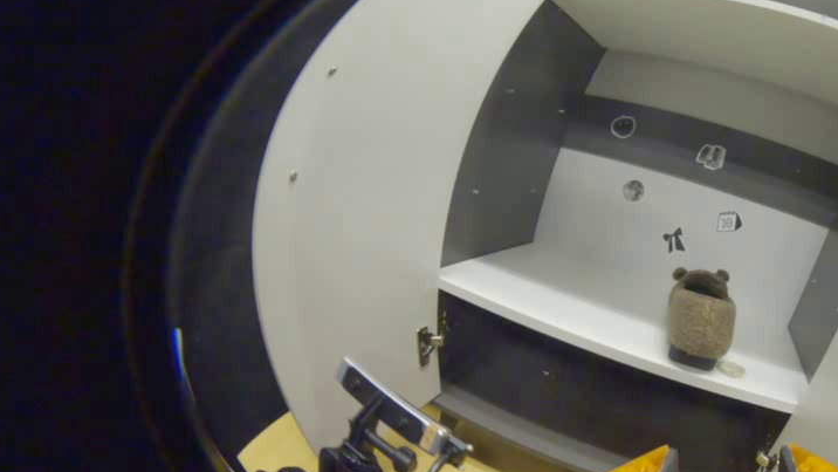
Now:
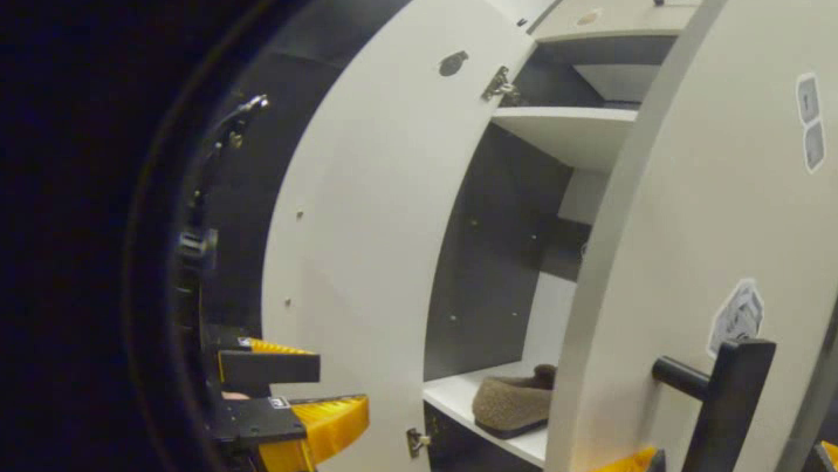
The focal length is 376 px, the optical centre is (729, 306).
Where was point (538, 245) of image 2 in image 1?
[564, 119]
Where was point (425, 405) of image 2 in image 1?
[442, 297]
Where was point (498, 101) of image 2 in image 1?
out of view
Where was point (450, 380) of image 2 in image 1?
[468, 264]
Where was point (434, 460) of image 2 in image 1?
[442, 366]
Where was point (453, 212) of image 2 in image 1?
[494, 77]
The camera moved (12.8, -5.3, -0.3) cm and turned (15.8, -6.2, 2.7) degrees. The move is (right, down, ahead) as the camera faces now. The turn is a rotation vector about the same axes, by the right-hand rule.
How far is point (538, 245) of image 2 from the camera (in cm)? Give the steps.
Match in image 1: (564, 119)
Lens distortion: too large to triangulate
Depth: about 64.9 cm
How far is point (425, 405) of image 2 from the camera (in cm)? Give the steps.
Match in image 1: (442, 297)
Lens distortion: too large to triangulate
Depth: about 40.3 cm
